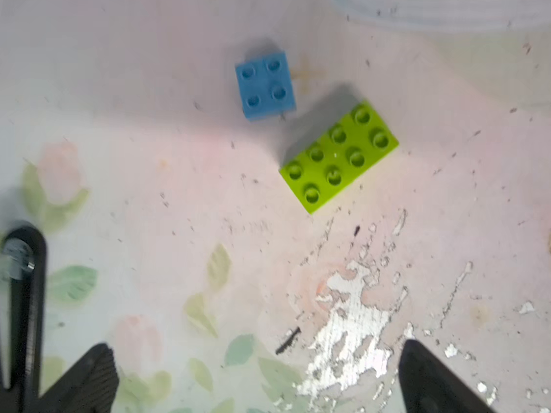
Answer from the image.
the green top brick lateral offset from jaws: Right by 6.2 cm
approach-axis distance from the fingertips to the green top brick: 11.9 cm
the green top brick up/down offset (gripper frame): Up by 0.7 cm
